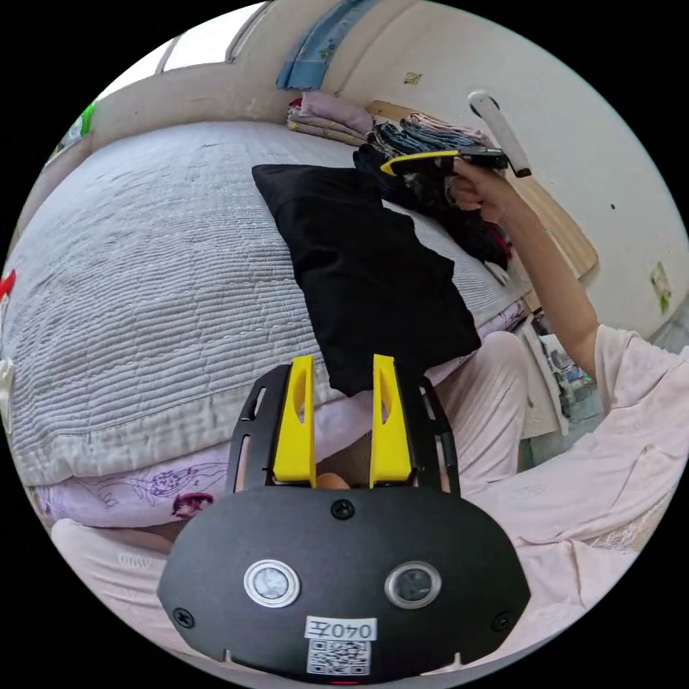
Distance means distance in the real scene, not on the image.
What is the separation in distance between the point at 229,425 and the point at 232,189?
494 mm

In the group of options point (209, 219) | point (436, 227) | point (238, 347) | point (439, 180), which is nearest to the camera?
point (238, 347)

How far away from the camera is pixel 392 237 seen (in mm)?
306

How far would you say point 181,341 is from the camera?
0.562 ft

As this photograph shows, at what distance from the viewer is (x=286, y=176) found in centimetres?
30.5

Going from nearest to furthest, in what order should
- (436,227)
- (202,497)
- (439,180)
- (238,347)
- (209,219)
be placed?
(202,497) → (238,347) → (209,219) → (439,180) → (436,227)

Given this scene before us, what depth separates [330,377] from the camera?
0.691ft

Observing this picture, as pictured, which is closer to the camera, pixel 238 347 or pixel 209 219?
pixel 238 347

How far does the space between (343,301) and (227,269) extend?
0.527 ft

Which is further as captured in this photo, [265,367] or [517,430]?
[517,430]

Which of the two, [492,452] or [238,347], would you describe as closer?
[238,347]

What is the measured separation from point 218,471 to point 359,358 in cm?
18.2

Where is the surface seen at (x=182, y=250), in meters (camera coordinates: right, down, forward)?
(-0.236, -0.145, 0.211)

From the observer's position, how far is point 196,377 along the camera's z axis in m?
0.166

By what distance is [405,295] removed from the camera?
277mm

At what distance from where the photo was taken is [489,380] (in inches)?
14.69

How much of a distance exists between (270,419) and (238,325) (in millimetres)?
168

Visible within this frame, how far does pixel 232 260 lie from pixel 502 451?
1.879 ft

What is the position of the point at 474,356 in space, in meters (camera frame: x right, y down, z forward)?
(0.313, 0.013, 0.436)

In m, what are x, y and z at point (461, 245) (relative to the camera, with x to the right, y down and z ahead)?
(0.512, -0.469, 0.742)

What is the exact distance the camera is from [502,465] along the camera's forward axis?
0.953ft

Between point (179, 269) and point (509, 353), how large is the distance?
63.4cm

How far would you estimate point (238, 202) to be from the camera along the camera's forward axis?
1.014 feet
